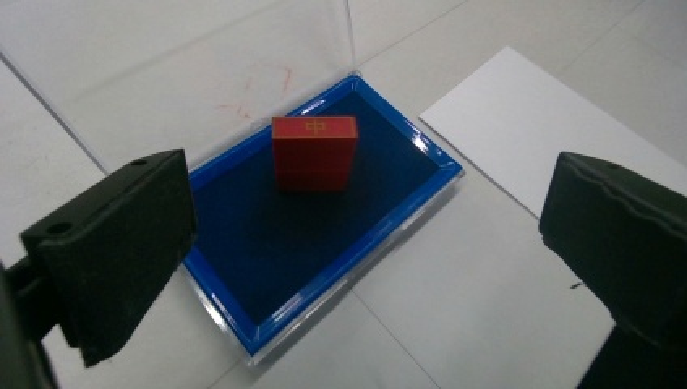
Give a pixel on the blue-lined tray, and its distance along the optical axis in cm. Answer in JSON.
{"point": [324, 284], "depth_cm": 14.8}
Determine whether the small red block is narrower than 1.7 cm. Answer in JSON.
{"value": false}
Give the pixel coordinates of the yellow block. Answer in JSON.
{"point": null}
